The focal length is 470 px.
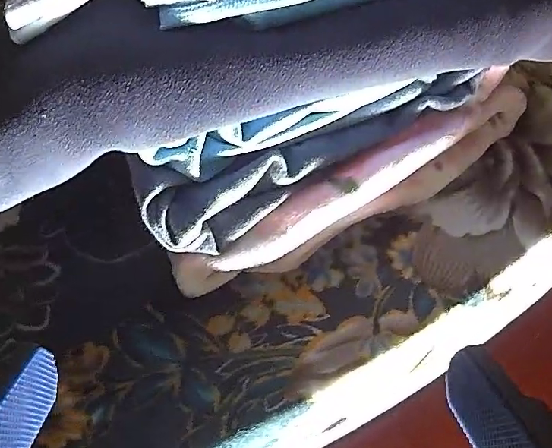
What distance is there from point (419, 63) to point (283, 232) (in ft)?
0.363

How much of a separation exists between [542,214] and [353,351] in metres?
0.182

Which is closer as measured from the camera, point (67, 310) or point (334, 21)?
point (334, 21)

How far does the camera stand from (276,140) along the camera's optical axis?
0.226m

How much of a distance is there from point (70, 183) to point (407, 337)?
249 millimetres

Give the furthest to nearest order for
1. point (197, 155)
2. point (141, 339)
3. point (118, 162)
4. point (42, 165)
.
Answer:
point (118, 162)
point (141, 339)
point (197, 155)
point (42, 165)

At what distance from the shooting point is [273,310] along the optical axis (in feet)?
0.880

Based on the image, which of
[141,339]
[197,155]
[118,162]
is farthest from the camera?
[118,162]

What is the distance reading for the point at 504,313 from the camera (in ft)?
1.050

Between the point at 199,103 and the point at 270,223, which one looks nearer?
the point at 199,103

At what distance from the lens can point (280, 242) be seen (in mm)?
247

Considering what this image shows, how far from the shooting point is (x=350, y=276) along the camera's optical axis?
0.927 feet

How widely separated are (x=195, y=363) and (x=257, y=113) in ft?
0.465

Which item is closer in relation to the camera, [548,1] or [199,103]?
[199,103]

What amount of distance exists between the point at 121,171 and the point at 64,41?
163 mm

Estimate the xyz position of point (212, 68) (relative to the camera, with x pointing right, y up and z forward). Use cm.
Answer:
(-2.4, 6.0, 17.2)

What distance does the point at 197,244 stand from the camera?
0.231 meters

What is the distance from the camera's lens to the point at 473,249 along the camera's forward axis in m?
0.295

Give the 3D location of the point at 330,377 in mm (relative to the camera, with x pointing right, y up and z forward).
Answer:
(31, -86, 250)

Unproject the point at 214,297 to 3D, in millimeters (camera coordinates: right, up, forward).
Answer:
(-36, -43, 270)

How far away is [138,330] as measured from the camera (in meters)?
0.255

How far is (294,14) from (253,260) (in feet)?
0.415

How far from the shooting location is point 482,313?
293 mm
